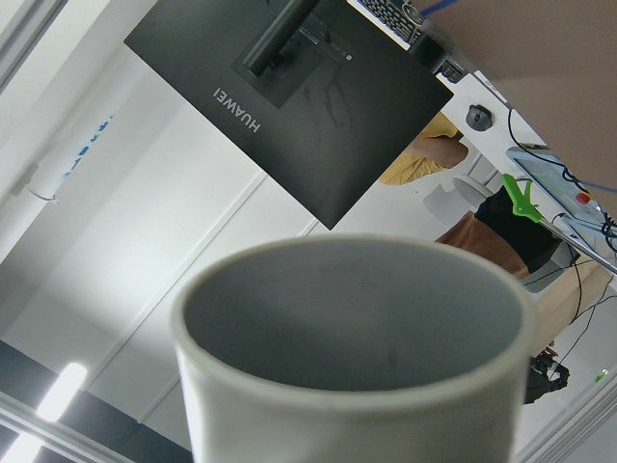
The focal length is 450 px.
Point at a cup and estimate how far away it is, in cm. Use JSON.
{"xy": [341, 349], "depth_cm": 14.6}
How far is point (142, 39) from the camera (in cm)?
83.5
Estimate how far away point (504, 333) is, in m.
0.12
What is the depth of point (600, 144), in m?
0.61
